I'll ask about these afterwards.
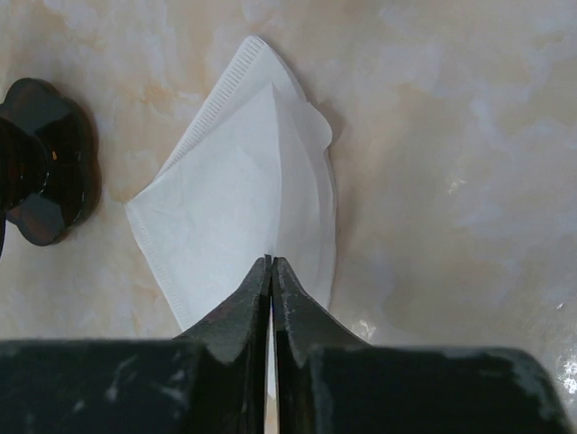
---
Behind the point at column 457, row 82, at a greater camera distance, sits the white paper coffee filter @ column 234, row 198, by 3.9 centimeters.
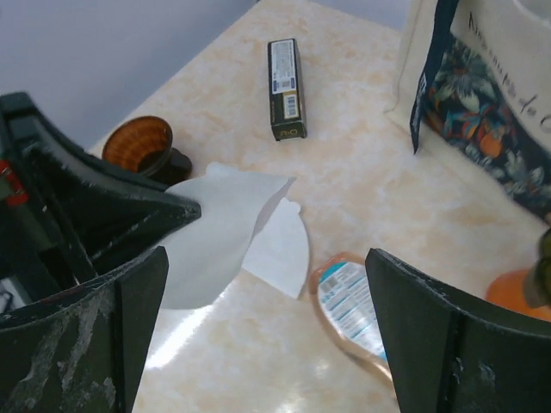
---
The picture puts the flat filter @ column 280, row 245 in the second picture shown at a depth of 44.3 centimeters.
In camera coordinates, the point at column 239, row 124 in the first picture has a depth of 16.7 centimeters.
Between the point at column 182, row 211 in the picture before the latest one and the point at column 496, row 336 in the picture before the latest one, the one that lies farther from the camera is the point at column 182, row 211 in the picture before the latest one.
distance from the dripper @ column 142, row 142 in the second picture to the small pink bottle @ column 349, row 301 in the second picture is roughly 37.4 centimeters
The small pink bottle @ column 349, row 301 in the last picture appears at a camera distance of 34.6 centimeters.
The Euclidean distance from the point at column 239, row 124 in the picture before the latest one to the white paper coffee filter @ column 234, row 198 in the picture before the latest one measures 3.2 centimeters.
